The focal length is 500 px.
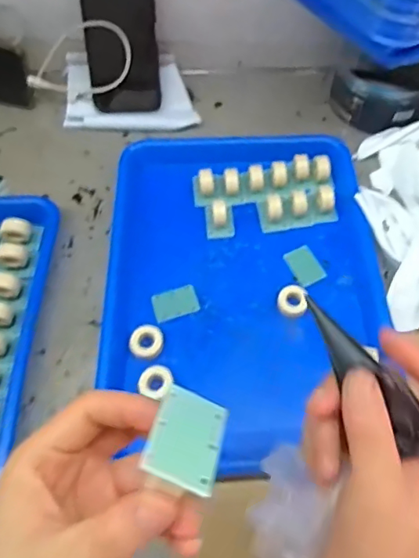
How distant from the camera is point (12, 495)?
226 mm

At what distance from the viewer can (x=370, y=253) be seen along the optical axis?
1.558 feet

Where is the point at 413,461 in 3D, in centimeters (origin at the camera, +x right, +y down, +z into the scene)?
(9.3, 8.2, 23.7)

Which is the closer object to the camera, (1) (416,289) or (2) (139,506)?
(2) (139,506)

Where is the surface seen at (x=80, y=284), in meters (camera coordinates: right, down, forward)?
(-0.123, 0.003, 0.498)

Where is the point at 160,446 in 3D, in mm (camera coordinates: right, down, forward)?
(-17, 60, 195)

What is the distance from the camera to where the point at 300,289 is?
47.3 centimetres

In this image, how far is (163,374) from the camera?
0.435 metres

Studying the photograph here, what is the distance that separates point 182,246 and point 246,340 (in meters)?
0.115

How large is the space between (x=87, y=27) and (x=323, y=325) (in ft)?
1.552

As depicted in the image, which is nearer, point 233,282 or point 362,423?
point 362,423

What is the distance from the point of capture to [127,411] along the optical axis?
0.764 ft

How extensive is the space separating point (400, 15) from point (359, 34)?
5.3 centimetres

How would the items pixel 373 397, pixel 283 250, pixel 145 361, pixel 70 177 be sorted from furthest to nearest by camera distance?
pixel 70 177 → pixel 283 250 → pixel 145 361 → pixel 373 397

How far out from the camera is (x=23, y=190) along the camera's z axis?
555mm

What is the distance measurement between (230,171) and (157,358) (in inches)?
7.98

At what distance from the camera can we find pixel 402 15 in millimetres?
372

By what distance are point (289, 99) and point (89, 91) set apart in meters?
0.246

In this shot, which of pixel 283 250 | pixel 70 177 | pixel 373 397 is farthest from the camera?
pixel 70 177

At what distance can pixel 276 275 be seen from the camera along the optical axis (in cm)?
48.9

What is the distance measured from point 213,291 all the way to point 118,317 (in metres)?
0.091

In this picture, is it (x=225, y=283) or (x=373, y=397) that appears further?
(x=225, y=283)

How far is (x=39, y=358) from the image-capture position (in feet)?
1.536
